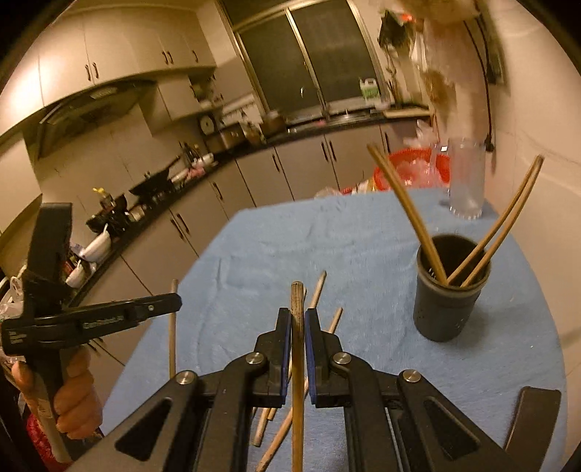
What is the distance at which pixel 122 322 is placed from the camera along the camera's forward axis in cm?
10.9

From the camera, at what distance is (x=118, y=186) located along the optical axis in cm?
124.7

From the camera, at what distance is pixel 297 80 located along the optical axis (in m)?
1.708

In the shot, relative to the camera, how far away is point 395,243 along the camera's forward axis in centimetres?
36.5

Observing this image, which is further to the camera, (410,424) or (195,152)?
(195,152)

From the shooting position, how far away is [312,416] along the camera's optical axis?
0.590 feet

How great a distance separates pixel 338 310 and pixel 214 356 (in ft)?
0.633

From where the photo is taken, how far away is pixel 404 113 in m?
1.102

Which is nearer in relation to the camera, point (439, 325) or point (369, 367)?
point (369, 367)

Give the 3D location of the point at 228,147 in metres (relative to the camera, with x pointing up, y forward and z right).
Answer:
(0.683, 1.583, -0.475)

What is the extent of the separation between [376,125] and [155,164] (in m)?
1.668

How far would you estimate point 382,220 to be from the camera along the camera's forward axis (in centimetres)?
43.1

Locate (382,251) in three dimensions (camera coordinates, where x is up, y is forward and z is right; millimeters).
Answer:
(-25, 357, 156)

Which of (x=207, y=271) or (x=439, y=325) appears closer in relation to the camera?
(x=439, y=325)

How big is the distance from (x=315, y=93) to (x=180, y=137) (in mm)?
1291

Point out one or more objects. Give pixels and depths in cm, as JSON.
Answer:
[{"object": "dark holder", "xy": [451, 290], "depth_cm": 15.6}]

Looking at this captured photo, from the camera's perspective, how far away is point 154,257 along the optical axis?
1.011 metres

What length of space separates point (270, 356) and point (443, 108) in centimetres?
121.4
